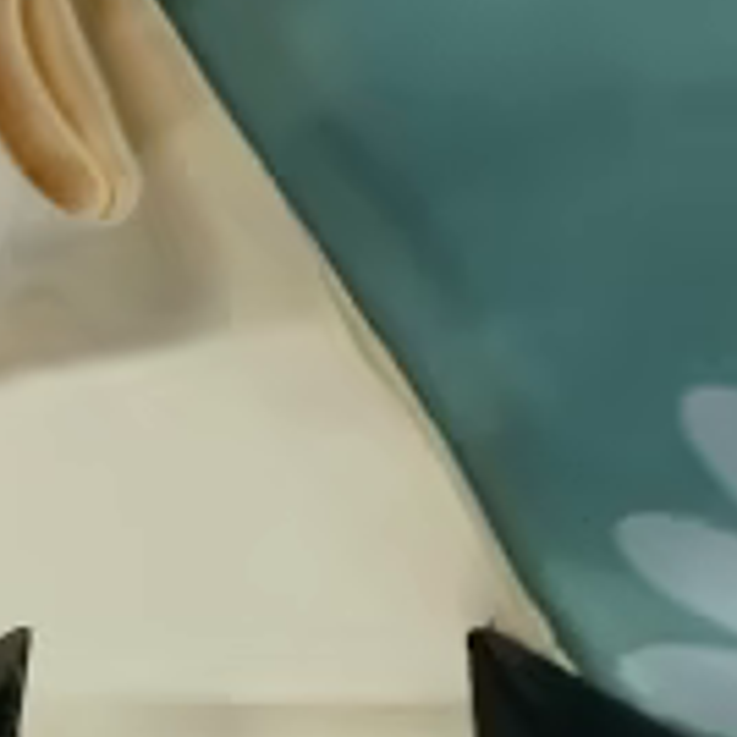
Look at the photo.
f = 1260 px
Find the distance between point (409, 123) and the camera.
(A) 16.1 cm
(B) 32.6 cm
A
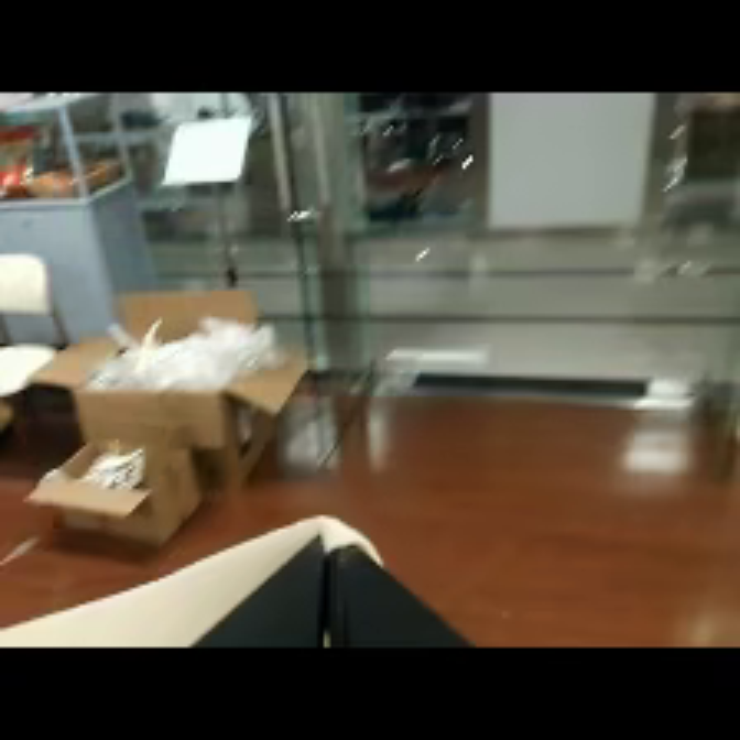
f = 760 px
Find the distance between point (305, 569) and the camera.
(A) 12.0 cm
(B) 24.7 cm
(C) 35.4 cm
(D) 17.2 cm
D
